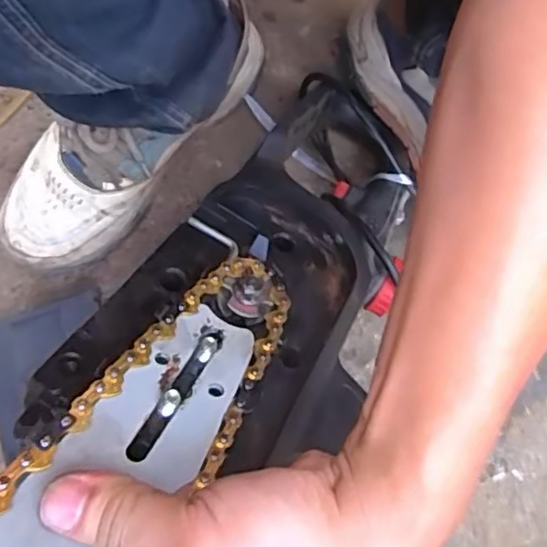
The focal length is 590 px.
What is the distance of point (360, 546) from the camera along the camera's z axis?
192mm

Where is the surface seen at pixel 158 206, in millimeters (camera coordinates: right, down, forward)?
(-102, -62, 539)

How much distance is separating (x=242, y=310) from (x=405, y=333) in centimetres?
12.1

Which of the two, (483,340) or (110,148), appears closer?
(483,340)

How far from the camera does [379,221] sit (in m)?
0.433

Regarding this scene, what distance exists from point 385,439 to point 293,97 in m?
0.409

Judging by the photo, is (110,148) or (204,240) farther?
(110,148)

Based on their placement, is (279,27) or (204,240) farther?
(279,27)

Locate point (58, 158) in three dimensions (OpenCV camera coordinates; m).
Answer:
(-0.173, -0.095, 0.487)

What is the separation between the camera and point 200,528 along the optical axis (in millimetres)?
196

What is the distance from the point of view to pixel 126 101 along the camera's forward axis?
14.93 inches

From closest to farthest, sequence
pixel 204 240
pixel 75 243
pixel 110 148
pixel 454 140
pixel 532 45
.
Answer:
1. pixel 532 45
2. pixel 454 140
3. pixel 204 240
4. pixel 110 148
5. pixel 75 243

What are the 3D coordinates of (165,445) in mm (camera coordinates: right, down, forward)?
(-43, 68, 252)

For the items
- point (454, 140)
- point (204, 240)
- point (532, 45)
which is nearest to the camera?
point (532, 45)

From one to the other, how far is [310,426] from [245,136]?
31.2 cm

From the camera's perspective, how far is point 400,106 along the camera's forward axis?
18.84 inches

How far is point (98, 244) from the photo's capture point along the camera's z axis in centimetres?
51.4

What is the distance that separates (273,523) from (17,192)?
397mm

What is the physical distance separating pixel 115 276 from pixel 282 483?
374 millimetres

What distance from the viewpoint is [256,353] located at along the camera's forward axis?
297 millimetres

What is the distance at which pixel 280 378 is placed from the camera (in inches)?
12.40

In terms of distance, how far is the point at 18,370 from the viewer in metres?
0.520
